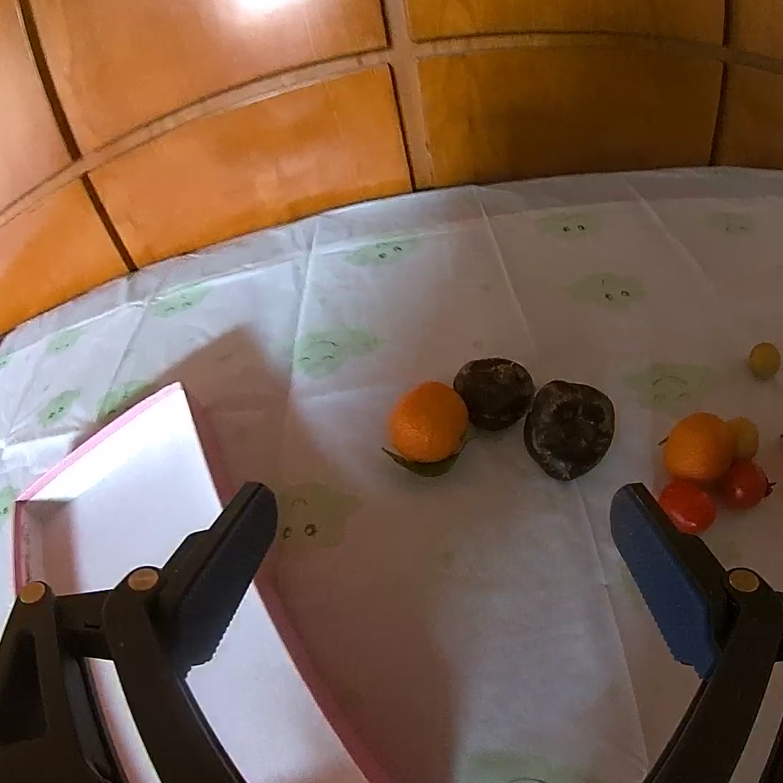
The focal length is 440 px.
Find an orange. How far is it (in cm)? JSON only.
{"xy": [428, 421], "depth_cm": 21.2}
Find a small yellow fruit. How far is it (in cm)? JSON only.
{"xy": [763, 359], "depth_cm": 24.2}
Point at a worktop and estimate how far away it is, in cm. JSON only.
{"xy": [491, 585], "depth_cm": 18.5}
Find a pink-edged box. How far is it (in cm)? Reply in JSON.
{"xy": [138, 506], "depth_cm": 22.4}
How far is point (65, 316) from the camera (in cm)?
40.5
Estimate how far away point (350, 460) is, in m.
0.240
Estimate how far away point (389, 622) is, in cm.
17.7
